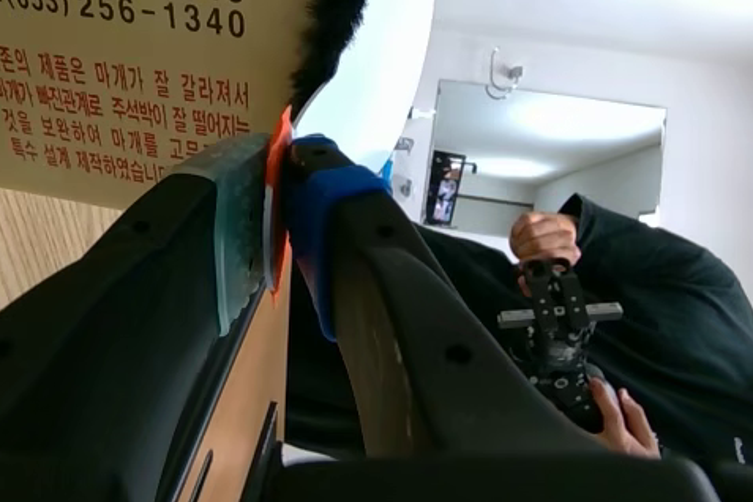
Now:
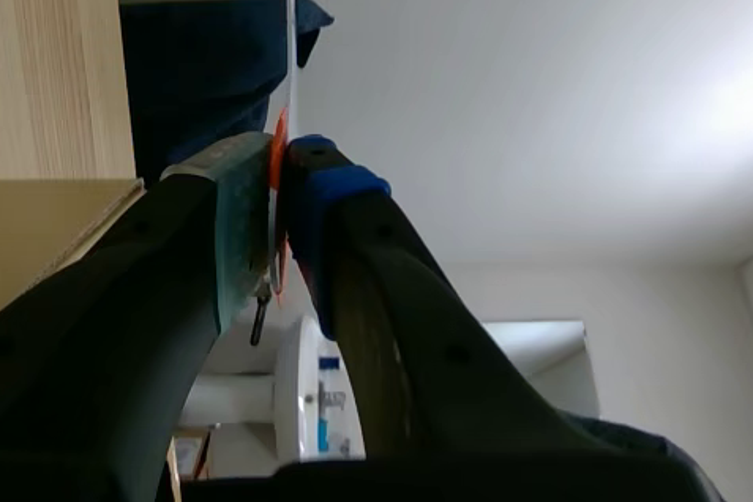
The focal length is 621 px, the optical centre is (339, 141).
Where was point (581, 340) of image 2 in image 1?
[659, 132]
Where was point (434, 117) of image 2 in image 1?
out of view
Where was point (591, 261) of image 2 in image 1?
[695, 52]
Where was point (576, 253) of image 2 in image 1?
[683, 40]
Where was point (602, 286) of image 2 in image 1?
[698, 80]
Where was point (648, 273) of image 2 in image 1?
[752, 75]
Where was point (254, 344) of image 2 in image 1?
hidden
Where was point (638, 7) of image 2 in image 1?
out of view
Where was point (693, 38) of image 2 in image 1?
out of view
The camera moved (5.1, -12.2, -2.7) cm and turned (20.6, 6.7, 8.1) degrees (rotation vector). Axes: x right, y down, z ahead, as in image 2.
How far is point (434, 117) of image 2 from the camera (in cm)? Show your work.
Match in image 1: out of view, so can't triangulate
Depth by eye ≈ 160.8 cm
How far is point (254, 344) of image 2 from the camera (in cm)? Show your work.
Match in image 1: hidden, so can't triangulate
Depth by eye ≈ 247.2 cm
